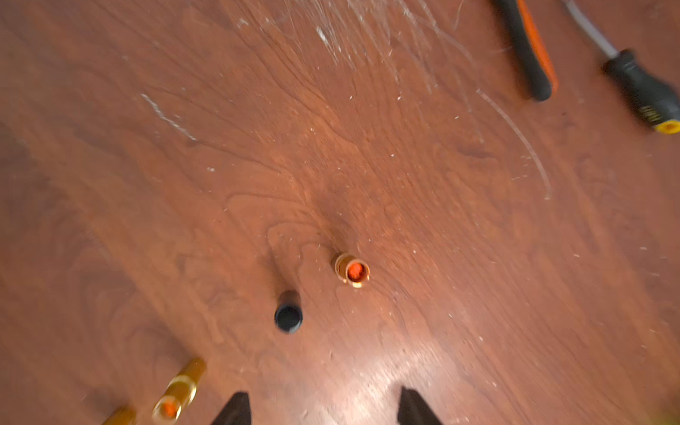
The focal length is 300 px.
**How far does the cap at [289, 314] lie from the point of view of this shot?**
approx. 20.7 centimeters

**Is it the screwdriver at [644, 93] or pixel [117, 363] that's farther from the camera?**
the screwdriver at [644, 93]

**I need the actual distance from pixel [365, 196] to the cap at [289, 314], not the on-screen one.**
approx. 11.5 centimeters

**Give me the depth of pixel [70, 244].**
approx. 22.8 centimeters

